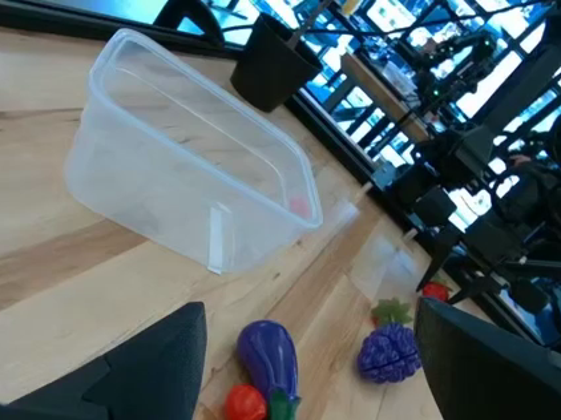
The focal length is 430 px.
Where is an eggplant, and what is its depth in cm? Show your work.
Position in the image: (266, 344)
Opposite edges: (252, 383), (296, 371)
Size in the image = sqrt((296 - 252)^2 + (383 - 371)^2) = 46 px
Real size ≈ 2.8 cm
Depth = focal length * real size / size in the image = 430 * 2.8 / 46 = 26.2 cm
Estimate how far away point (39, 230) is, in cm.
25.1
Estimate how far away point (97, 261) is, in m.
0.264
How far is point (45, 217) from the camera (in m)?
0.260
